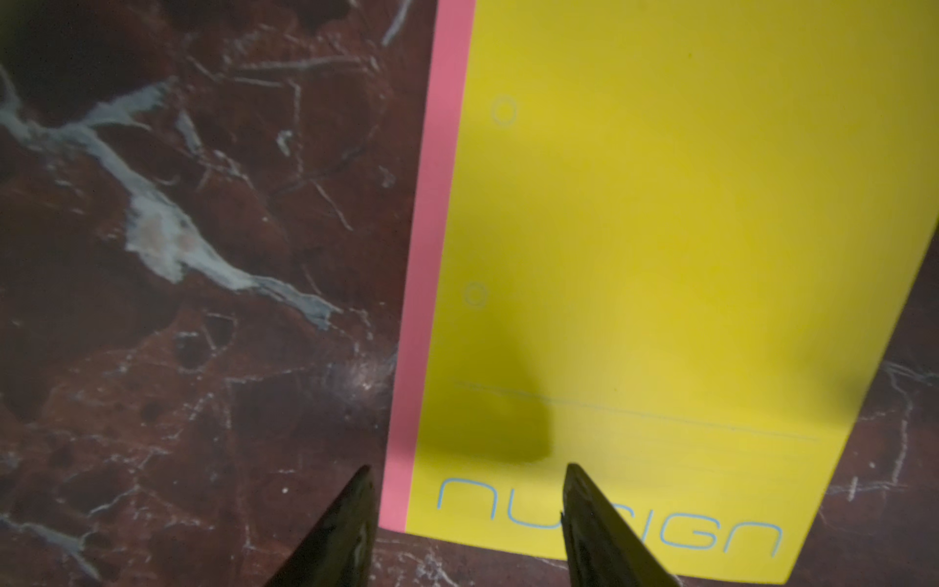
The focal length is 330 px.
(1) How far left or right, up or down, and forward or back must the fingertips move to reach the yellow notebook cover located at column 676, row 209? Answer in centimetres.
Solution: right 6.2 cm, up 6.5 cm, forward 3.5 cm
